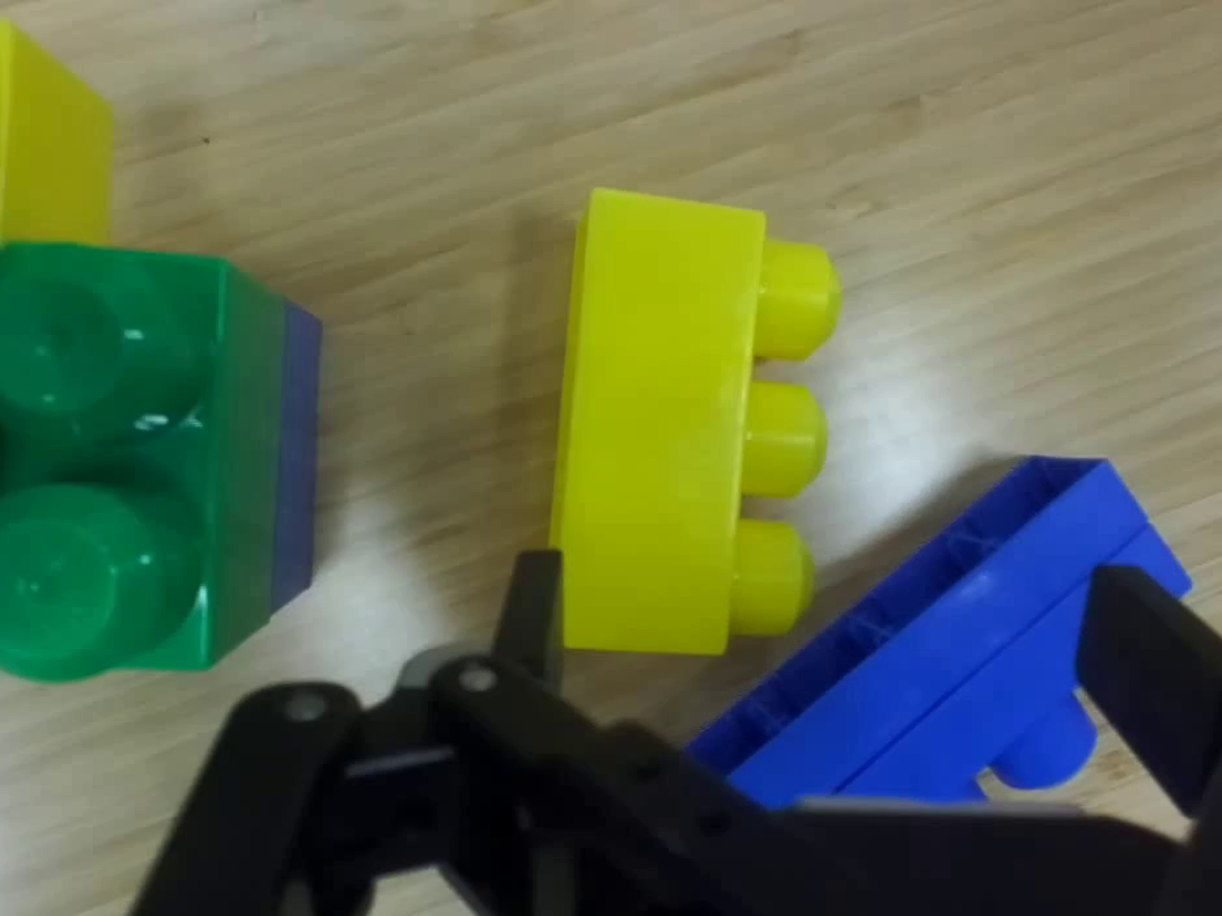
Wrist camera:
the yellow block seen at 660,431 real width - 55 mm
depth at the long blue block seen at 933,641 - 198 mm
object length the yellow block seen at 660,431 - 90 mm
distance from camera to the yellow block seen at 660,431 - 190 mm
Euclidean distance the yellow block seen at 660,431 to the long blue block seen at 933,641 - 71 mm
